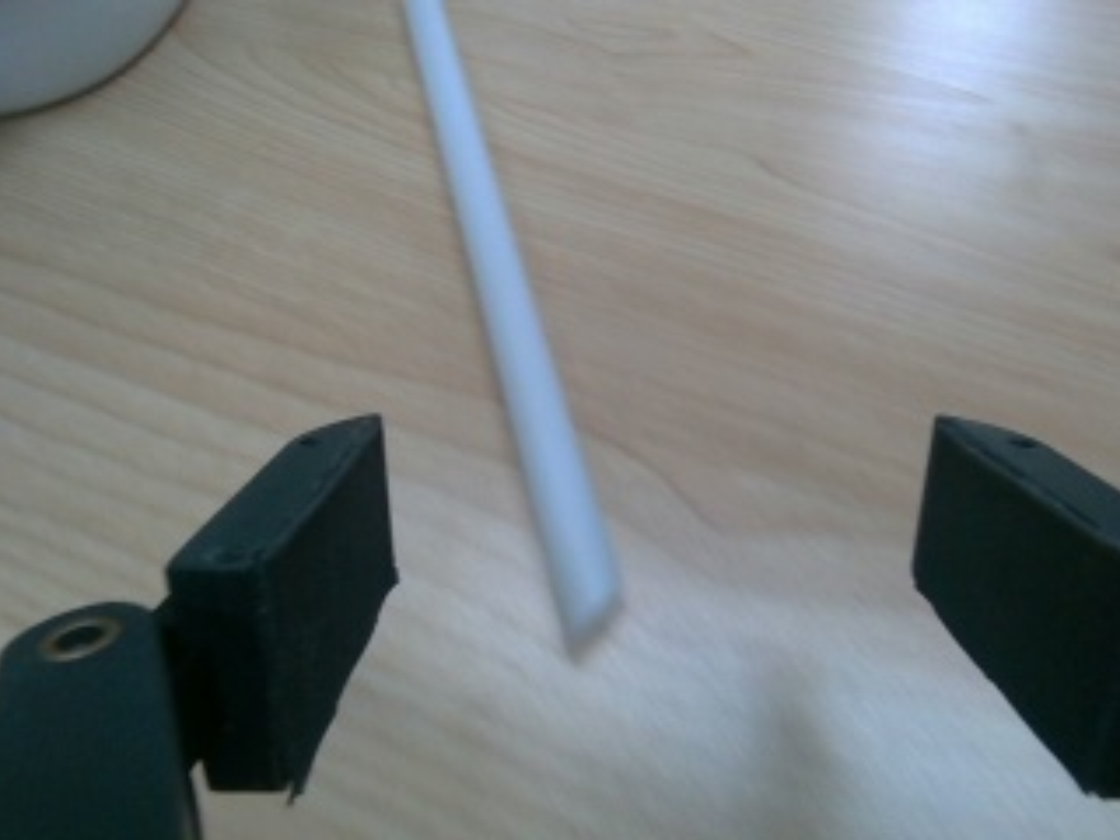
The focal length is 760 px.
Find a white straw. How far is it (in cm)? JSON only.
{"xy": [519, 351], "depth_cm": 17.1}
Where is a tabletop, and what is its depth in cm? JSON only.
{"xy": [932, 211], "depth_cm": 19.9}
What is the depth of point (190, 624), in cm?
6.6
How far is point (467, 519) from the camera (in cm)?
15.5
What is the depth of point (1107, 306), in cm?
18.1
